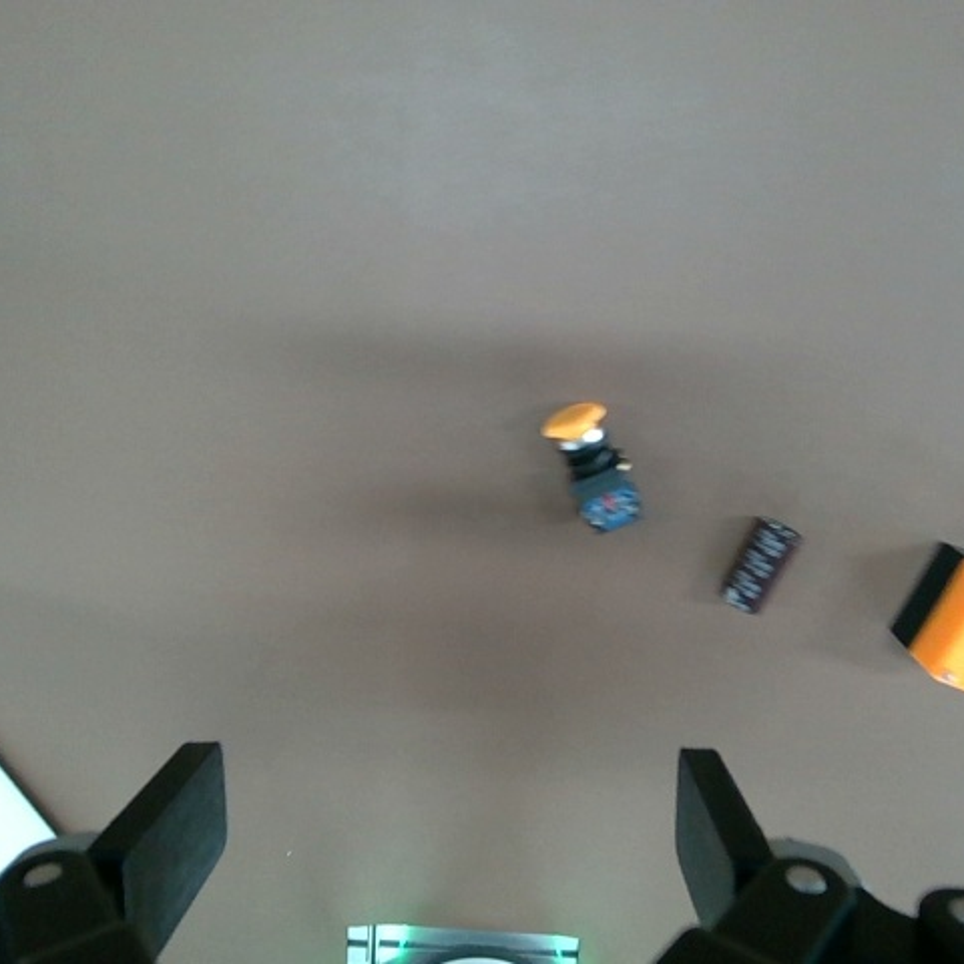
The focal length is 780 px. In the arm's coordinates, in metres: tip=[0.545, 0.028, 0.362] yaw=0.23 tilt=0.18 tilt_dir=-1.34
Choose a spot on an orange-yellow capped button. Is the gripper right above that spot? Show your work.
Orange-yellow capped button: pixel (591, 464)
Going straight down, the gripper lands at: (486, 418)
Error right in the picture ≈ 0.067 m
Error up in the picture ≈ -0.026 m
Picture right, in the arm's axes = (cos(yaw), sin(yaw)) = (cos(0.23), sin(0.23)) = (0.974, 0.228)
Picture up, in the arm's axes = (-sin(yaw), cos(yaw)) = (-0.228, 0.974)
Move = error right × picture right + error up × picture up = 0.067 × (0.974, 0.228) + (-0.026) × (-0.228, 0.974) = (0.071, -0.010) m
Target = tip + move = (0.545, 0.028) + (0.071, -0.010) = (0.616, 0.018) m
Distance to move = √(0.071² + (-0.010)²) = 0.072 m
Lined up (within 0.02 m)? 0.072 ≥ 0.02, so no
